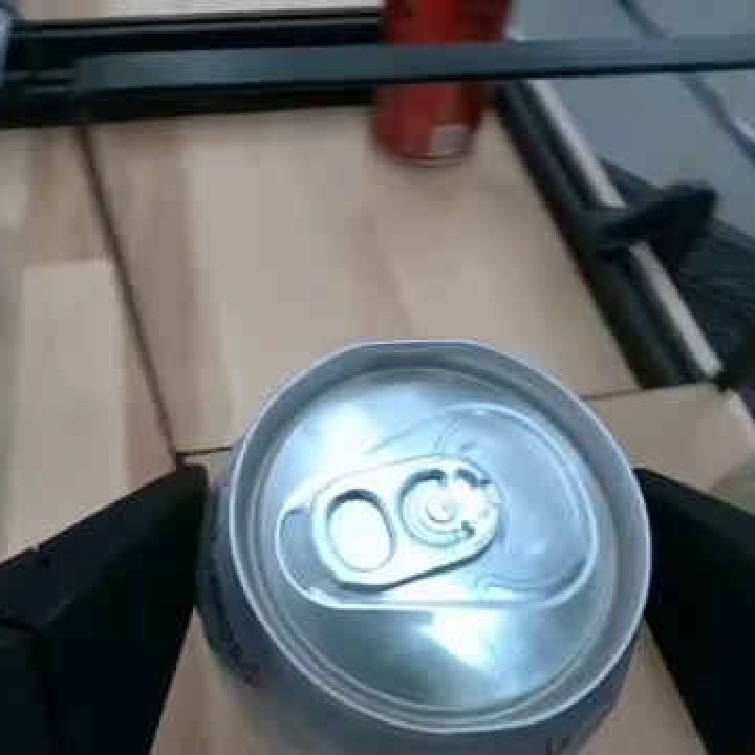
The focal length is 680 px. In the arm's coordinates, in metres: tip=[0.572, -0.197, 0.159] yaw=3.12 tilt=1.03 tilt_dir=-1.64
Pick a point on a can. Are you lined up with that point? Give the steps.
Can: at (422, 540)
Spot straight below the gripper: (417, 497)
Gap right in the image ≈ -0.004 m
Gap up in the image ≈ -0.016 m
Image right, in the arm's axes = (cos(yaw), sin(yaw)) = (cos(3.12), sin(3.12)) = (-1.000, 0.022)
Image up, in the arm's axes = (-sin(yaw), cos(yaw)) = (-0.022, -1.000)
Move = gap right · image right + gap up · image up = -0.004 · (-1.000, 0.022) + (-0.016) · (-0.022, -1.000) = (0.004, 0.016) m
Target = tip + move = (0.572, -0.197) + (0.004, 0.016) = (0.576, -0.181) m
Distance to move = √(0.004² + 0.016²) = 0.016 m
Lined up (within 0.02 m)? 0.016 < 0.02, so yes
